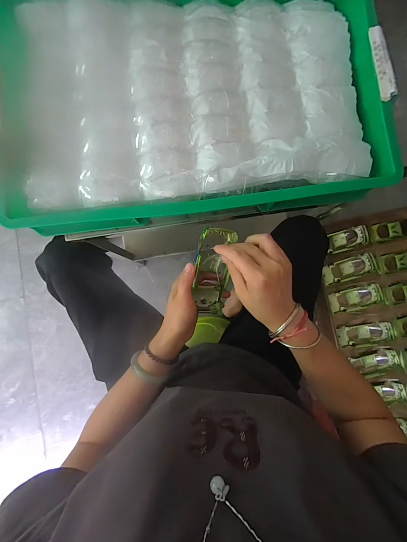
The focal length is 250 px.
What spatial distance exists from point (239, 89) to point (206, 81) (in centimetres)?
5.1

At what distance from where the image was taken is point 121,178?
351mm

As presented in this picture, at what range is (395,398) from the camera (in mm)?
597

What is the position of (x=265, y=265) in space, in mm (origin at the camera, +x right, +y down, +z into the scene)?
(72, -6, 285)

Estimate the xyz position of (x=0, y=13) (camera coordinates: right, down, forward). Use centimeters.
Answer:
(-29.2, -37.1, 35.7)

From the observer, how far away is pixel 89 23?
37.1 centimetres

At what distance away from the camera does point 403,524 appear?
188 millimetres

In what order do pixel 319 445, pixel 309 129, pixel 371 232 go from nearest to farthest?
pixel 319 445, pixel 309 129, pixel 371 232

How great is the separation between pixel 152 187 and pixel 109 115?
130 mm

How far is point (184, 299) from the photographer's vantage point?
33.4 centimetres

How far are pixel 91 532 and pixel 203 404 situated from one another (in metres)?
0.13

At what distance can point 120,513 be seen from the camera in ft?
0.61

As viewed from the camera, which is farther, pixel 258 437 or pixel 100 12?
pixel 100 12

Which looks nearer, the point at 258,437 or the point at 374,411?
the point at 258,437

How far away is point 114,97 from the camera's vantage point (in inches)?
14.41

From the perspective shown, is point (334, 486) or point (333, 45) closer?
point (334, 486)

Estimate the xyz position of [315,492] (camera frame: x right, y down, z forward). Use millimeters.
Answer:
(90, 179, 200)

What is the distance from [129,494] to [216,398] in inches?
4.67

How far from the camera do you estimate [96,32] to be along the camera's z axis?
37.1 cm

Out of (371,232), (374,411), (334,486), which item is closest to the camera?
(334,486)

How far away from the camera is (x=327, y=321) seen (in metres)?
0.60

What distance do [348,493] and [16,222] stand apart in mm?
458

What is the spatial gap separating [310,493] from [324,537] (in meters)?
0.03
